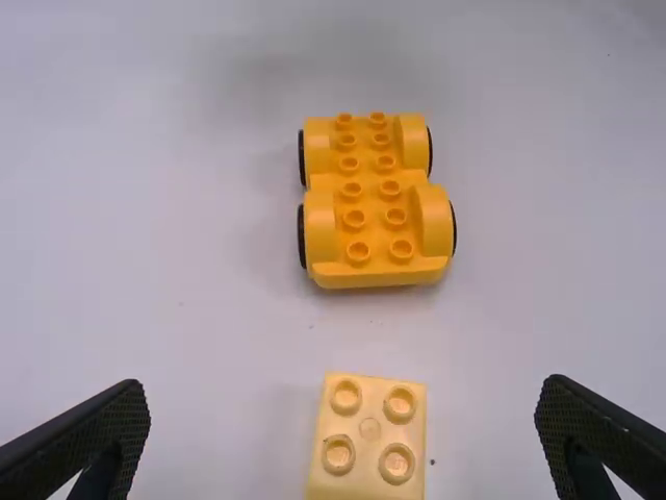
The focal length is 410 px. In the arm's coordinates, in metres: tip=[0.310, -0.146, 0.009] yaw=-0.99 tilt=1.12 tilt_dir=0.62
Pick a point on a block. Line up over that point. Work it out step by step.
Block: pixel (367, 436)
Where the gripper would land: (351, 434)
Error right in the image ≈ 0.005 m
Error up in the image ≈ -0.001 m
Image right, in the arm's axes = (cos(yaw), sin(yaw)) = (cos(-0.99), sin(-0.99)) = (0.549, -0.836)
Image up, in the arm's axes = (-sin(yaw), cos(yaw)) = (0.836, 0.549)
Move = error right * image right + error up * image up = 0.005 * (0.549, -0.836) + (-0.001) * (0.836, 0.549) = (0.002, -0.005) m
Goal = tip + move = (0.310, -0.146) + (0.002, -0.005) = (0.312, -0.151) m
Length of the move = sqrt(0.002^2 + (-0.005)^2) = 0.005 m
Lined up before the move (within 0.02 m)? 0.005 < 0.02, so yes
